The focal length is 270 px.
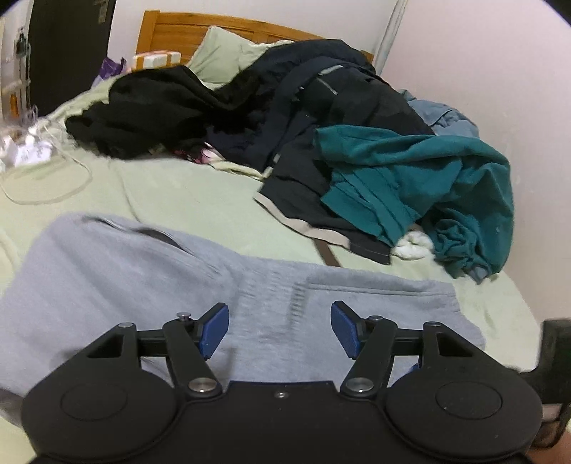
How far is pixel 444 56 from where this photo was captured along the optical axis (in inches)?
32.98

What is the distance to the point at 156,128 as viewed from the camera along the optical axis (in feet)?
1.527

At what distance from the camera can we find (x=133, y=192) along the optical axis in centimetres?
39.8

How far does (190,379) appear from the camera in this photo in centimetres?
6.2

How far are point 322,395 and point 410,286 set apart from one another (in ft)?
1.137

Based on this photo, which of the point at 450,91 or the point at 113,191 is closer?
the point at 113,191

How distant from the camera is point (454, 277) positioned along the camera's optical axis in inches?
19.08

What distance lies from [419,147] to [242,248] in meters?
0.388

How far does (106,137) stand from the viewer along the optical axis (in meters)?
0.435

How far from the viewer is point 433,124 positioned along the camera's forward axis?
61.5cm

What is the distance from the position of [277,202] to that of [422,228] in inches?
12.94

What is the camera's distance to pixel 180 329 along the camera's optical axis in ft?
0.303

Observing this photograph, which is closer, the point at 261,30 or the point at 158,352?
the point at 158,352

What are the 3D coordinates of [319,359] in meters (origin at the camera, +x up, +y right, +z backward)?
(-0.116, 0.039, -0.256)

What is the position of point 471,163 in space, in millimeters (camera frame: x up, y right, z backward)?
(176, 397, -430)

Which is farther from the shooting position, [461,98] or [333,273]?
[461,98]

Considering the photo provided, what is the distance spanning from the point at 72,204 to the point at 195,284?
31.3 cm
